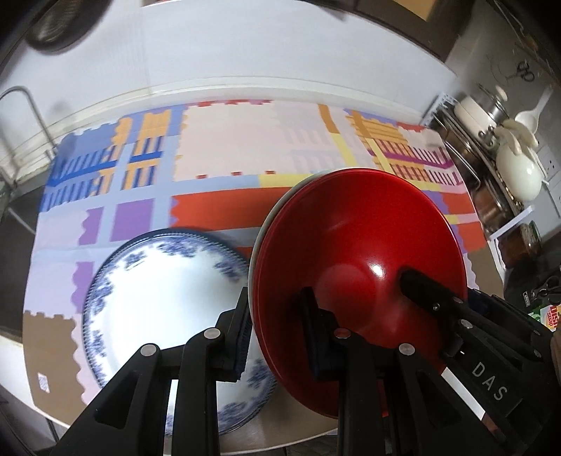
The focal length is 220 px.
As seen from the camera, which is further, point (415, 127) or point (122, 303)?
point (415, 127)

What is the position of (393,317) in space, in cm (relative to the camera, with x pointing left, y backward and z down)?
(-7.6, -12.0, 5.2)

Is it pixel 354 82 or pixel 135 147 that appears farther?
pixel 354 82

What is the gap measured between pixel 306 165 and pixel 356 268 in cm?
21.9

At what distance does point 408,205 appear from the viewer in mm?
107

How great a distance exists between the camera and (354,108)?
40.9cm

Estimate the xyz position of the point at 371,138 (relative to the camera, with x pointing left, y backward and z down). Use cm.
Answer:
(-19.5, -38.7, -21.1)

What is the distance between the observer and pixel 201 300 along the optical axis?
19.2 cm

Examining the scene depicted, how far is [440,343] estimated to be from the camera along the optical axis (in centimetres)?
8.2

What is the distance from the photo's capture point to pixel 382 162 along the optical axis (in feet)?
1.166

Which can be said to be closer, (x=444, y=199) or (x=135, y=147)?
(x=135, y=147)

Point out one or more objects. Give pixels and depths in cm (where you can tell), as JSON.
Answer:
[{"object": "blue-and-white plate", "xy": [158, 298], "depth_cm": 18.7}, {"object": "white kettle", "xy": [519, 172]}, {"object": "metal rail", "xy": [39, 115]}]

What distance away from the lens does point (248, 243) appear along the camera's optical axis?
0.239m

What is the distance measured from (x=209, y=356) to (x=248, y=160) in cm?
27.8

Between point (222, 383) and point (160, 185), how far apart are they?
9.79 inches

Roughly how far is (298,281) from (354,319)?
0.048 metres

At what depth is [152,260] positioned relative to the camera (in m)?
0.191

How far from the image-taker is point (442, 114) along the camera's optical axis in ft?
1.243
